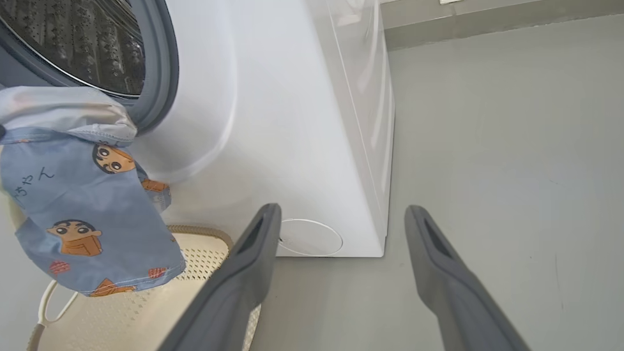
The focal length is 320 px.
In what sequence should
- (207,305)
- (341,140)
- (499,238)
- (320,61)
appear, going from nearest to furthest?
(207,305) < (320,61) < (341,140) < (499,238)

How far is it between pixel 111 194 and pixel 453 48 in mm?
903

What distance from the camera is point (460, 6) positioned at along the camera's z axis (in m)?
0.845

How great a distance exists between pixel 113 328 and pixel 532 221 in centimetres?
70.4

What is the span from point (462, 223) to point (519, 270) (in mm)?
104

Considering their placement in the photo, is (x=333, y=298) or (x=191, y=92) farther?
(x=333, y=298)

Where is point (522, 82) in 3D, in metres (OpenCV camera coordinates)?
(0.478, -0.211, 0.663)

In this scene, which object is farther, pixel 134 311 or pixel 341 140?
pixel 134 311

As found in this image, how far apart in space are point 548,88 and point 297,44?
0.647 meters

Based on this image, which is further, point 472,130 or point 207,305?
point 472,130

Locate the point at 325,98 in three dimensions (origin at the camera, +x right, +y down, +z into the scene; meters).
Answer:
(0.013, -0.070, 0.283)

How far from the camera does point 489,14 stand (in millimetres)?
802

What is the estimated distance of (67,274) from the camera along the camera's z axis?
329mm

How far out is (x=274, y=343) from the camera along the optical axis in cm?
47.1

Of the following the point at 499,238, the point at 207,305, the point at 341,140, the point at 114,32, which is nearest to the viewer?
the point at 207,305

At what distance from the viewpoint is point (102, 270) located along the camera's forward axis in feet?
1.096

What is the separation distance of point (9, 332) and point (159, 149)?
619 mm

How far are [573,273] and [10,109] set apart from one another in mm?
644

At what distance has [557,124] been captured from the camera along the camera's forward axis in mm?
552

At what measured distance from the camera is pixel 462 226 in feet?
1.603

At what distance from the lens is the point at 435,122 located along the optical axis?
670mm

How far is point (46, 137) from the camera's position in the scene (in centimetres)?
28.1

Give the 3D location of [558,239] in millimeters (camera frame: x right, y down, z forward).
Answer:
(355, 93, 423)
